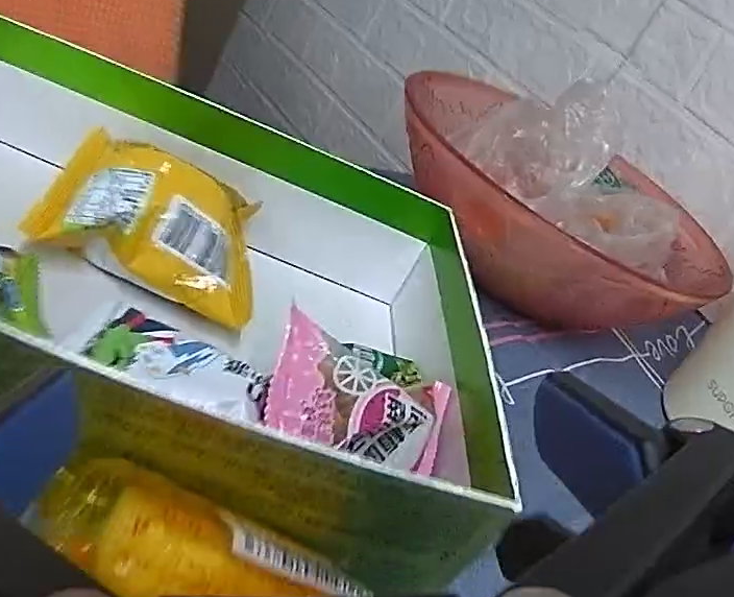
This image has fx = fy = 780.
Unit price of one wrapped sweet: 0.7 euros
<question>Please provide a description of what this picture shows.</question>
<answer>The picture shows an open box with green edges holding several colourful packets, beside a reddish bowl containing clear plastic, with a bottle of orange-yellow contents in the foreground and dark gripper jaws with blue pads at the lower edges.</answer>
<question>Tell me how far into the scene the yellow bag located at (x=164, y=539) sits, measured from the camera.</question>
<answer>7.3 in</answer>
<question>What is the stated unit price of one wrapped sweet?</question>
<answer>The stated unit price of one wrapped sweet is 0.7 euros.</answer>
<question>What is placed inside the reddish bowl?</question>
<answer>Crumpled clear plastic is placed inside the reddish bowl.</answer>
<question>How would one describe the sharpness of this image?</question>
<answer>The image is somewhat soft, and much of the fine print is blurred.</answer>
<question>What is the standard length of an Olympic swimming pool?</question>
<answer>An Olympic swimming pool is 50 metres long.</answer>
